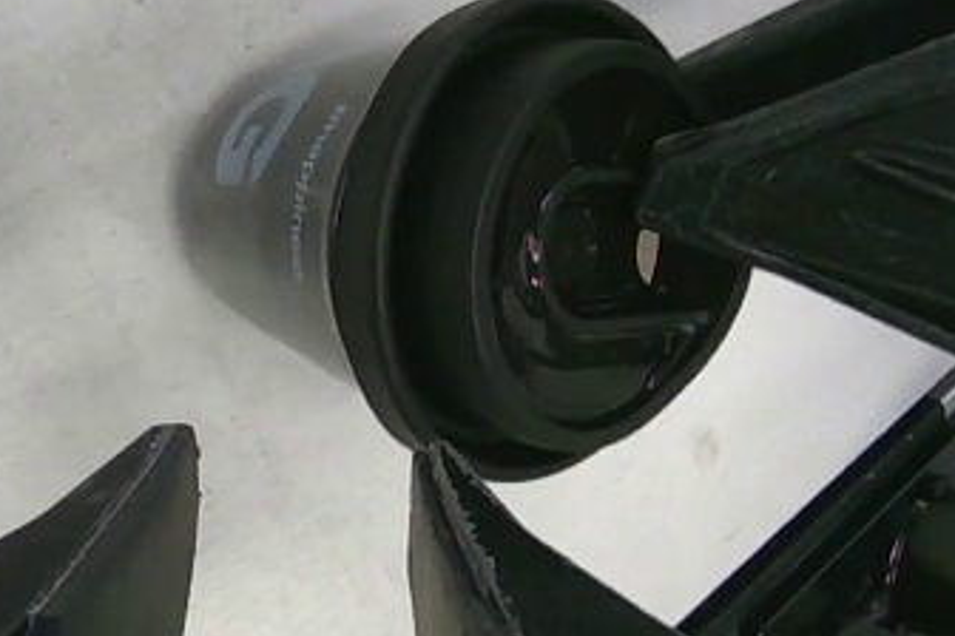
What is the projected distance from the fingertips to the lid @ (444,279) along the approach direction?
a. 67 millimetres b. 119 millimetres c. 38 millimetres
c.
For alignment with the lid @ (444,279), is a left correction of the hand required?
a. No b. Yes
a.
